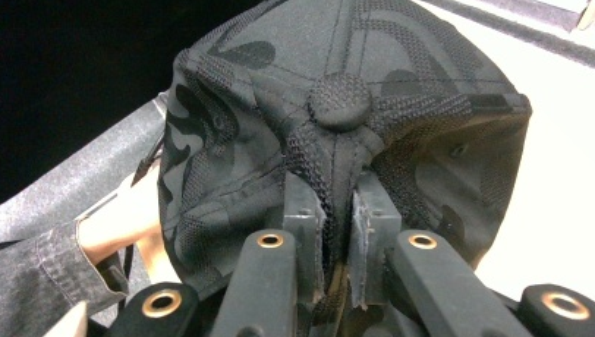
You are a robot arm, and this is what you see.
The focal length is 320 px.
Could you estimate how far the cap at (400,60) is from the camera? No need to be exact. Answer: 5 inches
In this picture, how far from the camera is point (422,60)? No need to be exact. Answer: 5 inches
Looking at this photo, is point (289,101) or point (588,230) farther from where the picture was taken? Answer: point (588,230)
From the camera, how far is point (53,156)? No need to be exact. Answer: 53 inches
